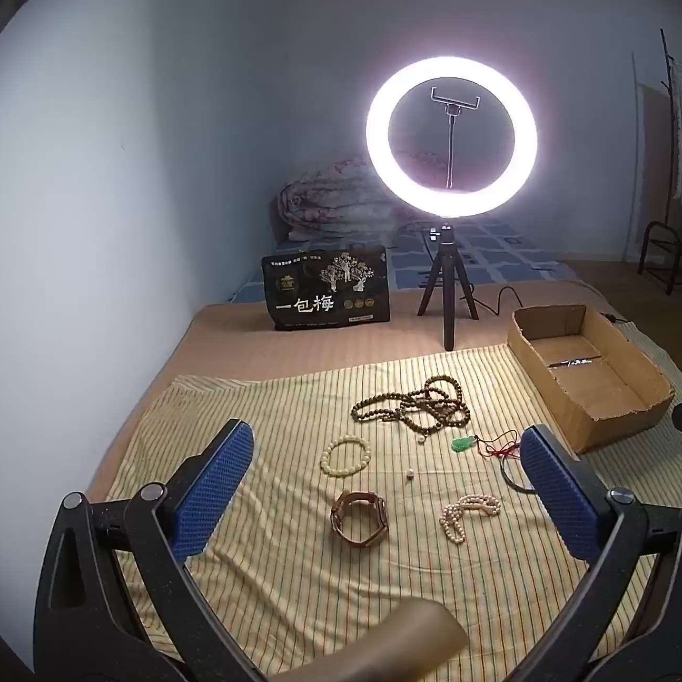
From the viewpoint of someone standing in front of the camera but facing away from the lens, on which side, right or left, does the brown watch sit relative to the green pendant?
A. left
B. right
Answer: A
Spin the picture a full turn in its own plane. Which side of the green pendant is the brown watch on then, right or left?
A. left
B. right
Answer: A
